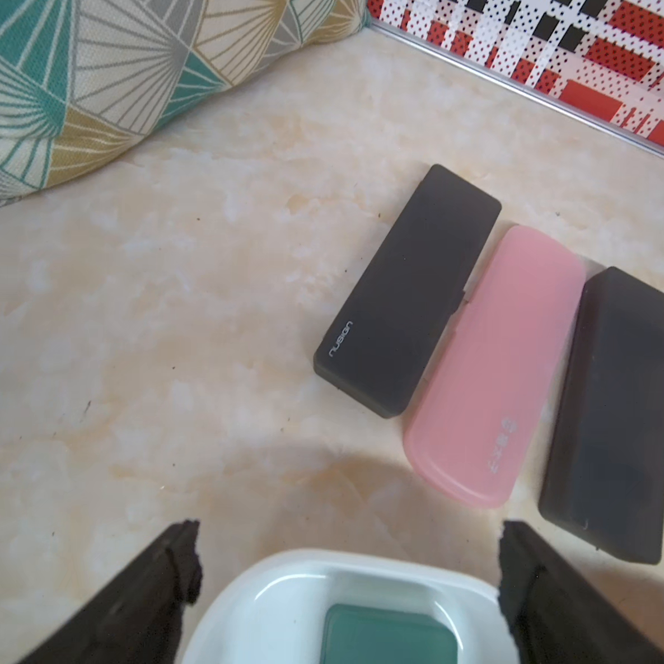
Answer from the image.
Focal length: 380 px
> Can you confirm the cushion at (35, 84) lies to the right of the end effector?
No
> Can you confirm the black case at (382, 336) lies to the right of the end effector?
Yes
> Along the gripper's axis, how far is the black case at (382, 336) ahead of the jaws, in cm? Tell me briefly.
The black case at (382, 336): 16.3 cm.
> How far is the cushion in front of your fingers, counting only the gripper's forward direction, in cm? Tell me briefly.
18.2 cm along the approach axis.
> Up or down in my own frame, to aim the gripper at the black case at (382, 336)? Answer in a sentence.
The gripper should go down.
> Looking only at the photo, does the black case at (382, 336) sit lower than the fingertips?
No.
